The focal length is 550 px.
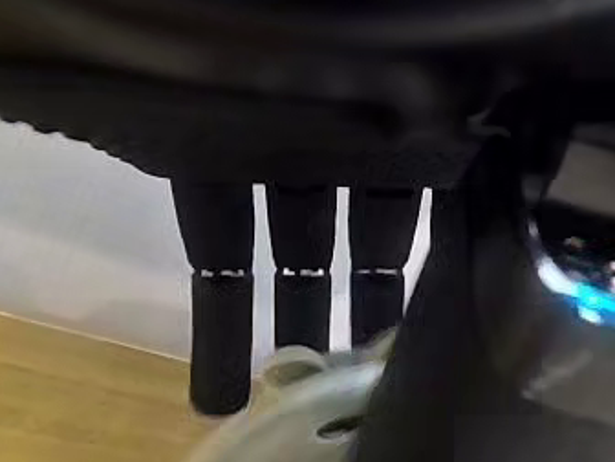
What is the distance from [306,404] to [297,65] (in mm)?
66

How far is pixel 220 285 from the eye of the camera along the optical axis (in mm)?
147

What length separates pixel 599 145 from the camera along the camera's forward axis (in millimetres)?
56

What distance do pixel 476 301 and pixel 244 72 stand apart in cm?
3.3

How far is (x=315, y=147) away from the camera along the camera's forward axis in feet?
0.236

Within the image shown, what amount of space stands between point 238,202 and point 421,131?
7.4 cm

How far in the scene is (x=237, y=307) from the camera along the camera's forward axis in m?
0.150

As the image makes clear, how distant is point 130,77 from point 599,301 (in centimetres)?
5.2

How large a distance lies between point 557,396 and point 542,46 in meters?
0.035

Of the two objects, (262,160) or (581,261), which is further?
(262,160)

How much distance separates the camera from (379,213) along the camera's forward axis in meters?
0.153

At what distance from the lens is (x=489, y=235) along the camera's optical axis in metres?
0.057

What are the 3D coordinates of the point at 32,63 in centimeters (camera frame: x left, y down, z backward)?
(2.7, -1.6, -5.9)

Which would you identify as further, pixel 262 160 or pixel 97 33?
pixel 262 160

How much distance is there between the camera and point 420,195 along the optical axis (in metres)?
0.150

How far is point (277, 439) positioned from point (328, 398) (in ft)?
0.039

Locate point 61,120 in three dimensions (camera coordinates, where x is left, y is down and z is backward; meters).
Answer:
(0.028, -0.012, -0.069)

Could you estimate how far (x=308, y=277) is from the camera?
17.2 centimetres

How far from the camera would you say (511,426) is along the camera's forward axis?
0.057 m

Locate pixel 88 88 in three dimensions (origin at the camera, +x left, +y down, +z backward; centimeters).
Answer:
(2.2, -1.4, -6.2)
